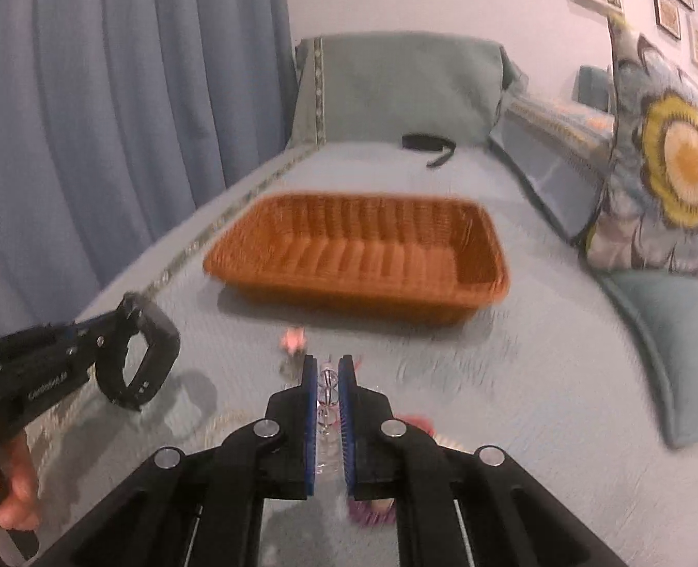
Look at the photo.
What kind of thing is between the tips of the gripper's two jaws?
A small clear, shiny item
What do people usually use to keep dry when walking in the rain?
An umbrella
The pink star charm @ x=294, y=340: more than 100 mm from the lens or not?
yes
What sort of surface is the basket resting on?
A pale grey-blue fabric surface, like a sofa or bed
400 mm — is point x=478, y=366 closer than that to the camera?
yes
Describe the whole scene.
An orange-brown woven basket sits empty on a pale fabric-covered surface, with a few small items in front of it and a black strap-like object behind. Blue-grey curtains hang on the left, and cushions, one with a yellow flower pattern, are on the right. A black gripper reaches in from the bottom, and part of another black device and a hand show at the left edge.
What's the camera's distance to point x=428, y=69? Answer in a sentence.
The image puts point x=428, y=69 at a depth of 928 mm.
